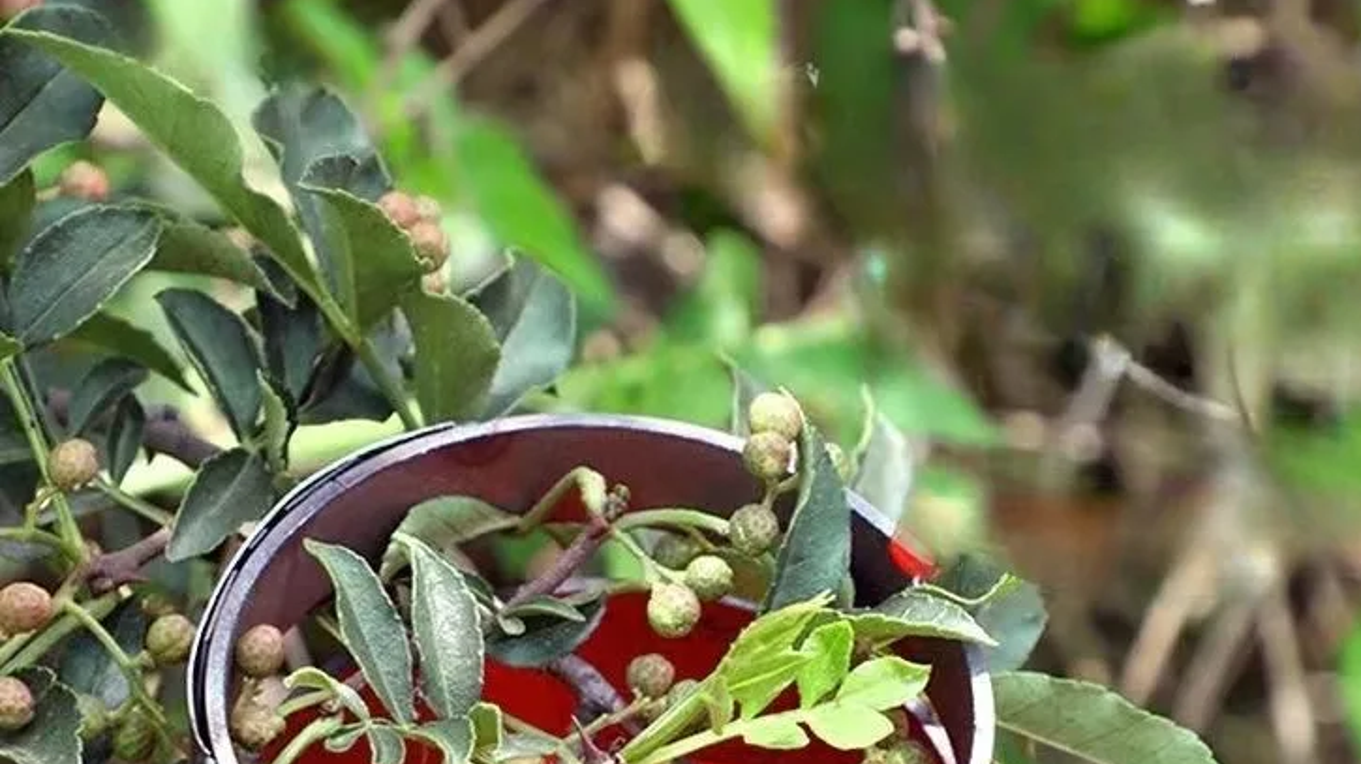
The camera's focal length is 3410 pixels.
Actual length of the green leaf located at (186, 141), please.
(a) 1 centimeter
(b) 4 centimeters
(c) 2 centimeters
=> b
